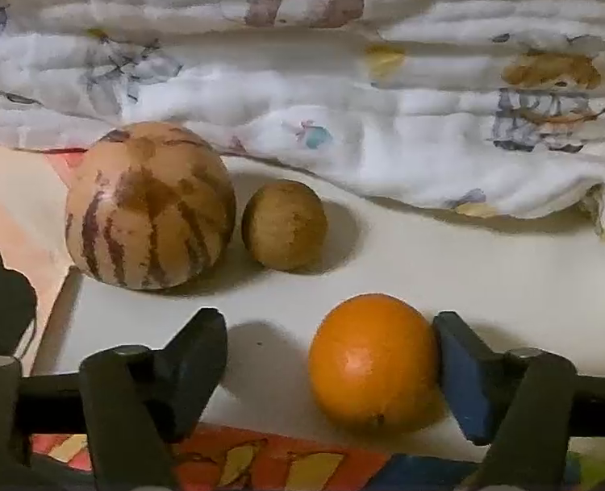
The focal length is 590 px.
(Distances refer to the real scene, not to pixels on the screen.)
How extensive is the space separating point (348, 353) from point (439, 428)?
4.1cm

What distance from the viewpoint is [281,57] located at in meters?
0.19

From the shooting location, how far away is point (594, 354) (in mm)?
171

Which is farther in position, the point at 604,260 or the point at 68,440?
the point at 604,260

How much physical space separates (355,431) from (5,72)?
0.17m

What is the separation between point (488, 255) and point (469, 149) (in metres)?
0.04

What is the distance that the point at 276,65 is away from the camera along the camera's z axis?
0.635 feet

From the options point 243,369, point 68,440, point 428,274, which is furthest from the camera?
point 428,274

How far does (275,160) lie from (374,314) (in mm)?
93

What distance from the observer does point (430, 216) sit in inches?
8.13

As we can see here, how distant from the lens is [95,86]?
203mm

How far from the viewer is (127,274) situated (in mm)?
166

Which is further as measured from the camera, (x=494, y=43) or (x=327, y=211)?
(x=327, y=211)

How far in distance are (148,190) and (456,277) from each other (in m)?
0.10

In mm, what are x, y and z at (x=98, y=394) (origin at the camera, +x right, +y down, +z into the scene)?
(-29, 22, 83)

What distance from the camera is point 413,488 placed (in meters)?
0.14

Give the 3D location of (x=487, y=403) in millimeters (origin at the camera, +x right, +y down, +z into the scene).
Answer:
(31, 27, 97)

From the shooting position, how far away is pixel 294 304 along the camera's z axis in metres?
0.18

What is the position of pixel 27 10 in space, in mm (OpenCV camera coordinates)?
(-96, -78, 181)

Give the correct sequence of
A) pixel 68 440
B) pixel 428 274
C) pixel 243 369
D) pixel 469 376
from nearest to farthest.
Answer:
pixel 469 376, pixel 68 440, pixel 243 369, pixel 428 274

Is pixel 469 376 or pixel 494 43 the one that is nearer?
pixel 469 376

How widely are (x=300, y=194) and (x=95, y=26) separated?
0.09 metres

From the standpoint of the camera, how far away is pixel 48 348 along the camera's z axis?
0.17 meters
